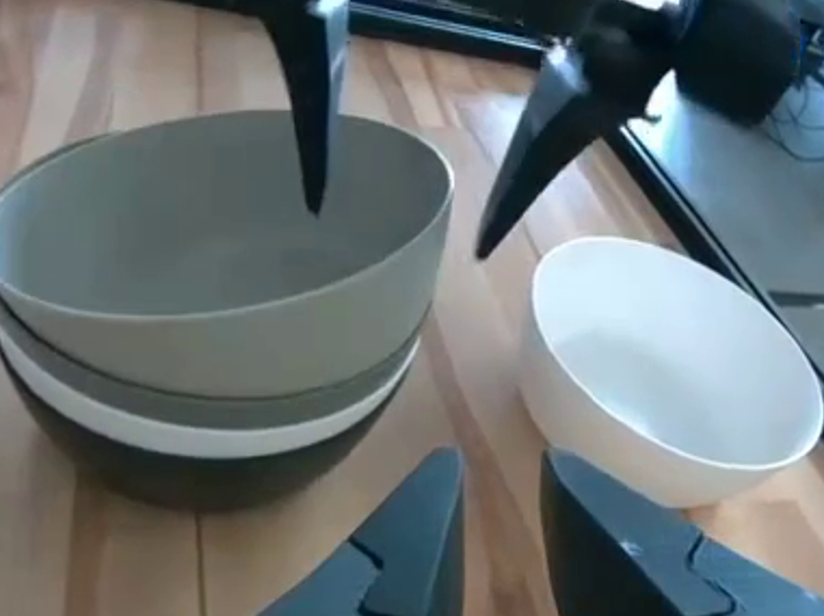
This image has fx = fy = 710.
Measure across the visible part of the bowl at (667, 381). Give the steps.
Real size ≈ 15.1 cm
Opposite edges: (530, 301), (804, 453)
Size in the image = √((804 − 530)² + (453 − 301)²) = 313 px
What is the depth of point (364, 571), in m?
0.068
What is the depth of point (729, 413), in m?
0.395
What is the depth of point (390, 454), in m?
0.326
